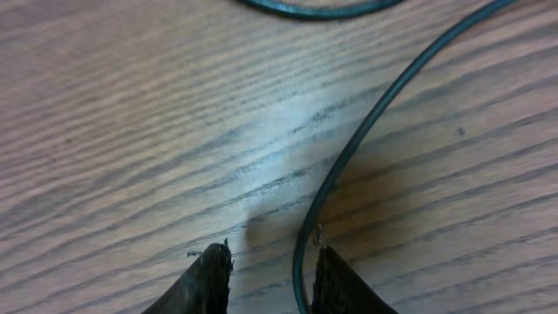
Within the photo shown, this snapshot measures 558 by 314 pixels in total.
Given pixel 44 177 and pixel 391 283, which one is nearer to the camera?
pixel 391 283

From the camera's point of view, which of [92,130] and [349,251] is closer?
[349,251]

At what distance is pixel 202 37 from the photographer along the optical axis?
0.127 meters

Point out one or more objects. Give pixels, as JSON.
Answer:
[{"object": "thin black cable", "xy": [341, 161]}]

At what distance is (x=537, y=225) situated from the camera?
0.104 meters

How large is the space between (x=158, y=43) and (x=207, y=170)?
6.4 centimetres

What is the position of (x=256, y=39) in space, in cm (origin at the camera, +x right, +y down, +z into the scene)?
(-0.9, -5.1, 12.3)

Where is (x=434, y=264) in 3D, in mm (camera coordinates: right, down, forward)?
(62, 42, 109)

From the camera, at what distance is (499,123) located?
0.107m

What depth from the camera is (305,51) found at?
12.0 centimetres

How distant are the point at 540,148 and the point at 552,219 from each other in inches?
1.04

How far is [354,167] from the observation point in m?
0.115

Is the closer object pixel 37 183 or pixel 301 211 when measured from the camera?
pixel 301 211

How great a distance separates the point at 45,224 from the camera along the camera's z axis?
138mm

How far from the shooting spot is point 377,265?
113mm

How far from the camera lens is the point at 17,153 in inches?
5.55

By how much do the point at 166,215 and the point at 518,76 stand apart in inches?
6.09

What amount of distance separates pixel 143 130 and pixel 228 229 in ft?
0.199
